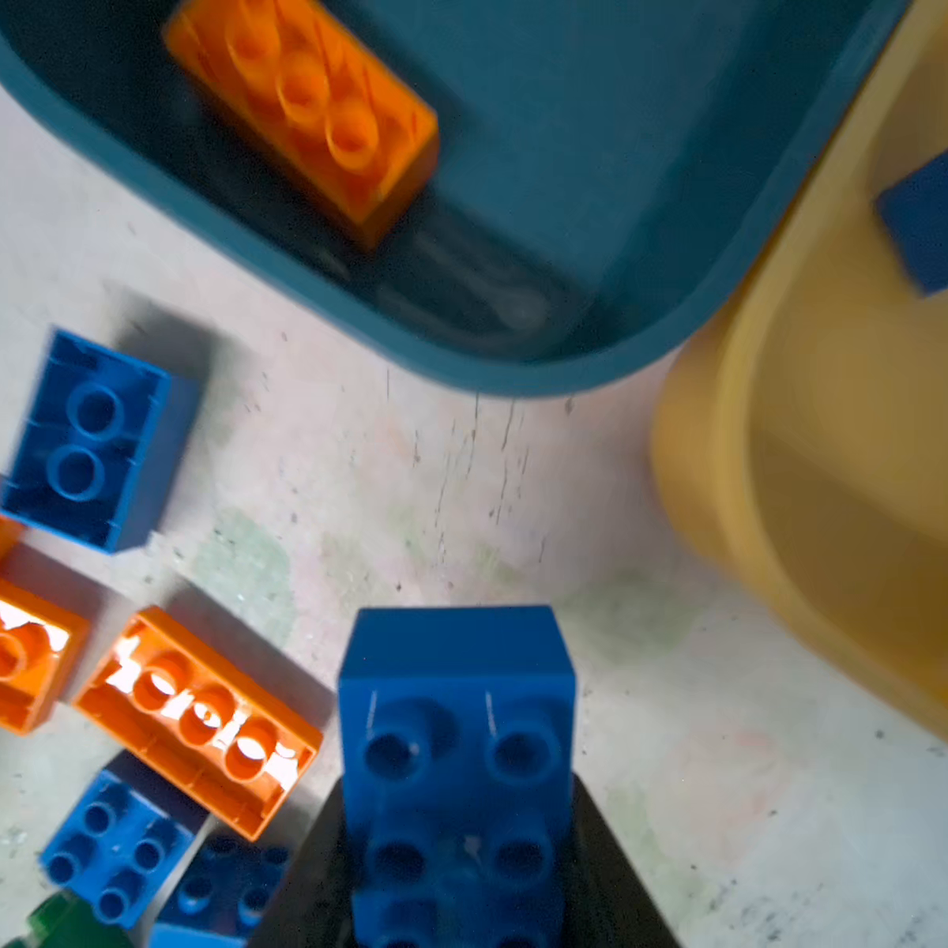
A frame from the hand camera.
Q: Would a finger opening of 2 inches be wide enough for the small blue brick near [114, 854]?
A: Yep
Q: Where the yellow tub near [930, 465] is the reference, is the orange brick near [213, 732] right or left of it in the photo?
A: Left
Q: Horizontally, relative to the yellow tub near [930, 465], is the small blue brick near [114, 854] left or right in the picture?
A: Left
